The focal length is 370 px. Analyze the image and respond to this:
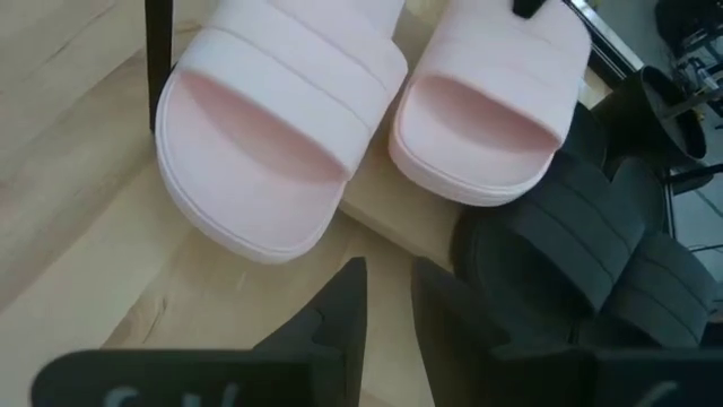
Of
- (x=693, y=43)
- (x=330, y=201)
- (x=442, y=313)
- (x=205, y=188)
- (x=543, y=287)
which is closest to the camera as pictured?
(x=442, y=313)

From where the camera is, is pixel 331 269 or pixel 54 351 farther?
pixel 331 269

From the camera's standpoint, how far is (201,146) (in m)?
0.154

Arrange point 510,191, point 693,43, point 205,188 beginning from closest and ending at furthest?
point 205,188, point 510,191, point 693,43

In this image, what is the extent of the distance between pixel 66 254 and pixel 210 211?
0.092 m

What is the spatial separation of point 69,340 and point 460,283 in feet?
0.608

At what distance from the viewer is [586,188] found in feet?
0.753

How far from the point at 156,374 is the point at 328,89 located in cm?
14.5

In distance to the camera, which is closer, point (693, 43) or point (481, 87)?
point (481, 87)

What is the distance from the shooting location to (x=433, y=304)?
0.086m

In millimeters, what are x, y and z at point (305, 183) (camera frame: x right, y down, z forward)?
(-25, -11, 170)

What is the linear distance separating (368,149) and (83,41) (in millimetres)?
183

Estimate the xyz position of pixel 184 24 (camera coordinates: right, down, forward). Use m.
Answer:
(-0.122, -0.127, 0.255)

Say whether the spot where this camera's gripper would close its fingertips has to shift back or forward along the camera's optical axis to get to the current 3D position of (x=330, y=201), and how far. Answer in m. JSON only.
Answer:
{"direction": "forward", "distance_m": 0.065}

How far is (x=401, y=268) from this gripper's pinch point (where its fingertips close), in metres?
0.167

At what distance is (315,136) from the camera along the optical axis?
0.516 feet

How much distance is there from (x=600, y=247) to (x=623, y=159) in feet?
0.522

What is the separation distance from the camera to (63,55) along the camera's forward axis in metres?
0.210

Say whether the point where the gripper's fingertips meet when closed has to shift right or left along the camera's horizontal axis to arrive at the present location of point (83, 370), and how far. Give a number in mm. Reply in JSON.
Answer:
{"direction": "left", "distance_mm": 37}

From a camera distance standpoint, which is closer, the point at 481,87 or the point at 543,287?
the point at 481,87

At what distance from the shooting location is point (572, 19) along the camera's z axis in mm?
206

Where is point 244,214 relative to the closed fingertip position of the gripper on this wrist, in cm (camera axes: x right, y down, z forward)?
(-6.0, -1.5, 4.8)

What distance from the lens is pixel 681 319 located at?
23.9 cm

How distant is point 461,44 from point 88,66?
215mm

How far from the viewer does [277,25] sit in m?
0.158

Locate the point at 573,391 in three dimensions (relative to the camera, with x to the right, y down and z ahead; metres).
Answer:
(0.024, 0.021, 0.041)

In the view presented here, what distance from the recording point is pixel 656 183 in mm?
346
